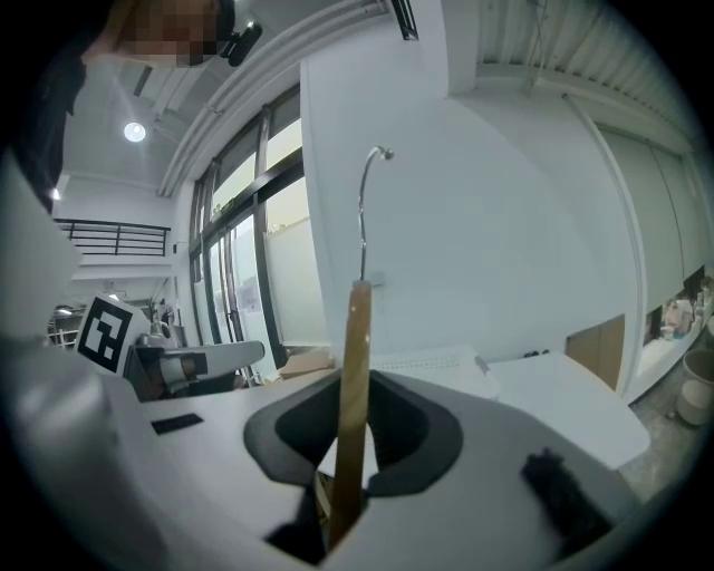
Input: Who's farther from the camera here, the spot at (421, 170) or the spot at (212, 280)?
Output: The spot at (212, 280)
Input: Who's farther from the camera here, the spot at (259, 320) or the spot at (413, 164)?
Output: The spot at (259, 320)
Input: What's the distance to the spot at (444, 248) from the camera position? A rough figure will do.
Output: 81 cm
